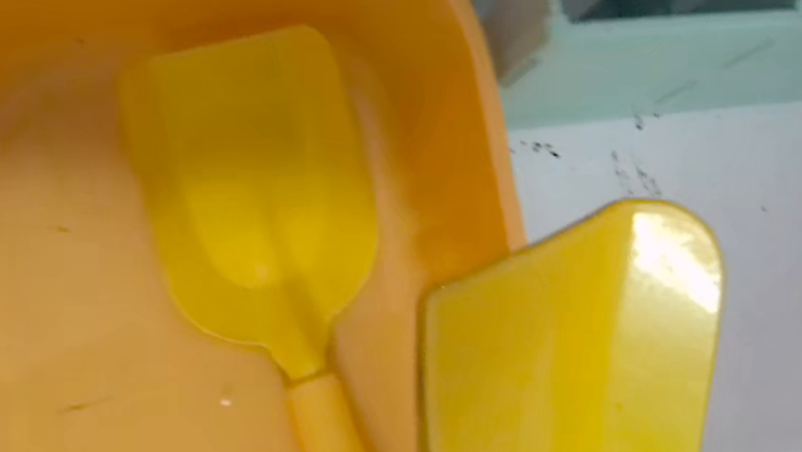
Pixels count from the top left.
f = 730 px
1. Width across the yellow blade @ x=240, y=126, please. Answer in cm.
6.6
